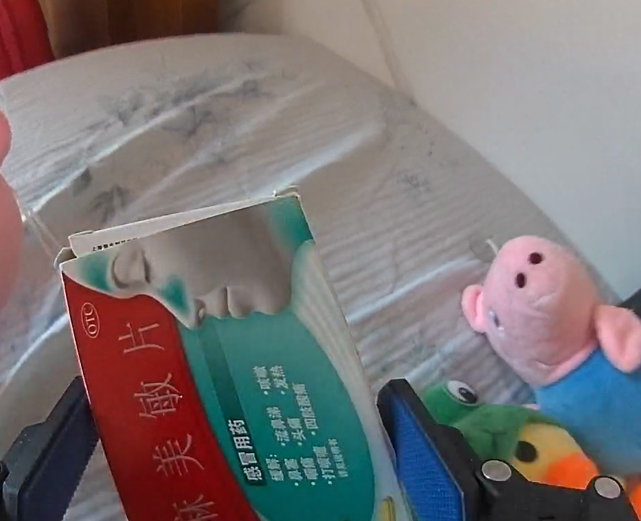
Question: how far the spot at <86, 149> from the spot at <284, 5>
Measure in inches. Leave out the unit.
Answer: 11.2

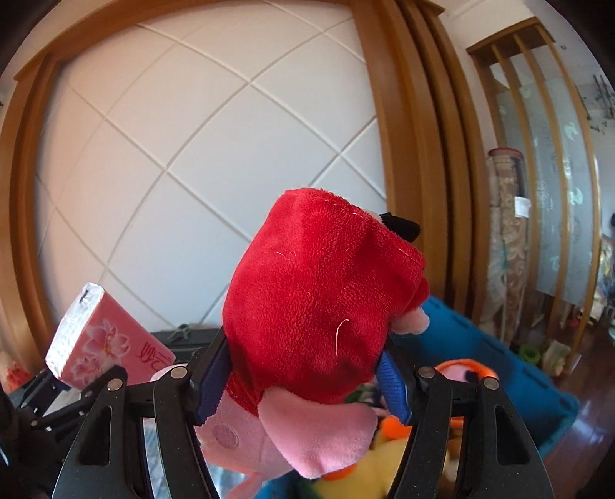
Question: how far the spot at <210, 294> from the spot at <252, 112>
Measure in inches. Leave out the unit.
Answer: 24.6

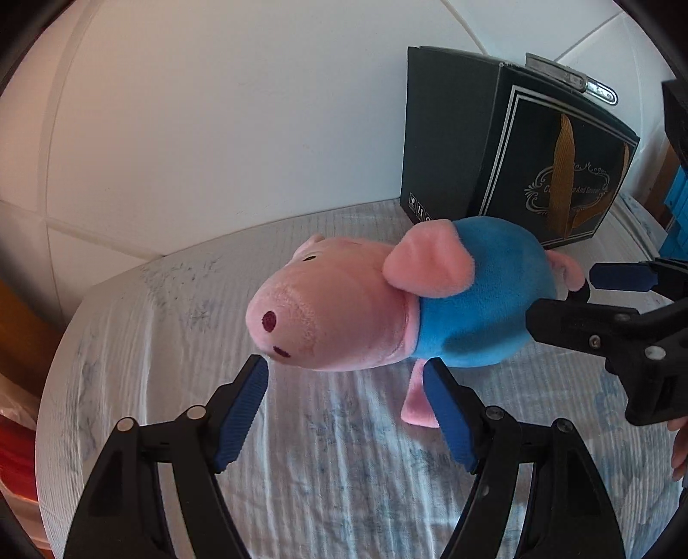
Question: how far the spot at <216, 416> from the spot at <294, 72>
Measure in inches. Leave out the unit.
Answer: 9.1

